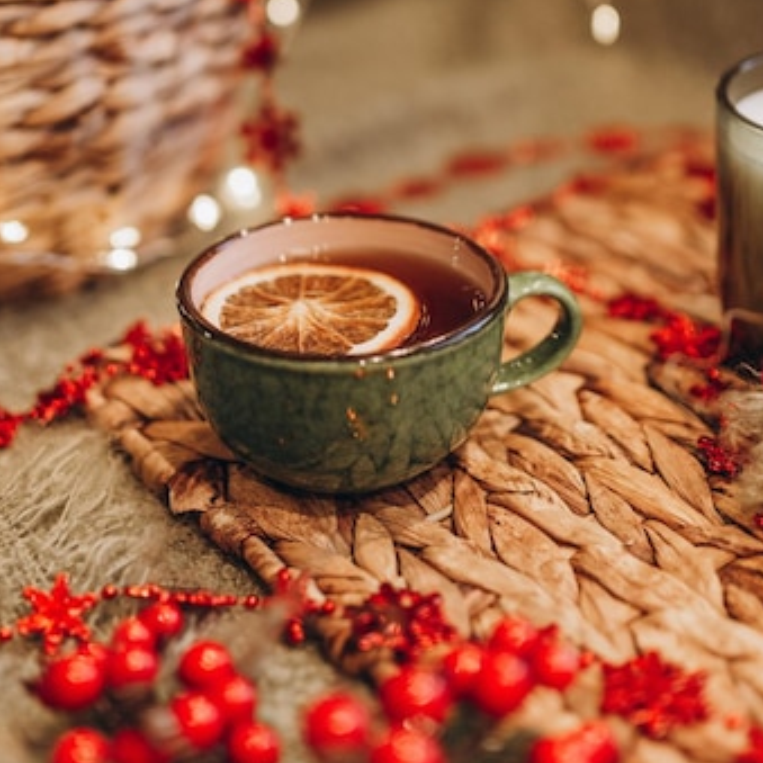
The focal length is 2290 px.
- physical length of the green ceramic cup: 110 millimeters
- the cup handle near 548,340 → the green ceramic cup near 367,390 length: 87 millimeters
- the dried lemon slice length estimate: 64 millimeters
